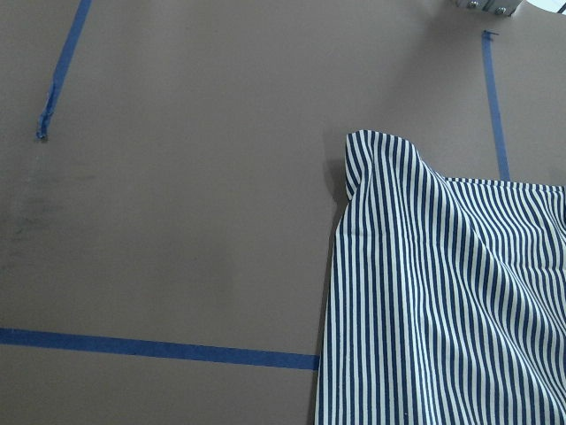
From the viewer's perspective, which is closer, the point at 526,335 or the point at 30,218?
the point at 30,218

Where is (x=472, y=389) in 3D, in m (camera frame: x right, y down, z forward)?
(0.135, 0.124, 0.293)

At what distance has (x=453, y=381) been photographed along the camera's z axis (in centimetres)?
29.3

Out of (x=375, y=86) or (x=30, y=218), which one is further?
(x=375, y=86)

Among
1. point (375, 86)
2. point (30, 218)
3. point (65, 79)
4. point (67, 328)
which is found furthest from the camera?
point (375, 86)

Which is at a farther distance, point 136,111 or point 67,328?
point 136,111

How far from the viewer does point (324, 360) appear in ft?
0.94

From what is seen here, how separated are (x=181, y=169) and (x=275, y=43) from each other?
0.16 meters

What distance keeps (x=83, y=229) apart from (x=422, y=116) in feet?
1.00

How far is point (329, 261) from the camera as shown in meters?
0.32

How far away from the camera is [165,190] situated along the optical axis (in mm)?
318

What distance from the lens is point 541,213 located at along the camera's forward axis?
359 millimetres

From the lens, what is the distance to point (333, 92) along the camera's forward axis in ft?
1.24

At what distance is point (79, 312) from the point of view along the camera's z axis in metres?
0.28

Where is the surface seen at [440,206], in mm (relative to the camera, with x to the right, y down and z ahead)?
(128, -7, 334)

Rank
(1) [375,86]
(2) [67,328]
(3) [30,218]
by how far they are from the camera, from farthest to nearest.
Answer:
(1) [375,86] → (3) [30,218] → (2) [67,328]

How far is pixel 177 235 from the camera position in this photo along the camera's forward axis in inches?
12.08

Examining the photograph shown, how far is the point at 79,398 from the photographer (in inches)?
10.16

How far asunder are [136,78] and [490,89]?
0.34 meters

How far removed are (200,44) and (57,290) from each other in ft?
0.79

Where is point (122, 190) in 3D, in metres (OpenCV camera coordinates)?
(-0.122, -0.018, 0.313)

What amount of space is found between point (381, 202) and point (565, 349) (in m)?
0.18

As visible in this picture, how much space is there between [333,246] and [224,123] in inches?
5.45
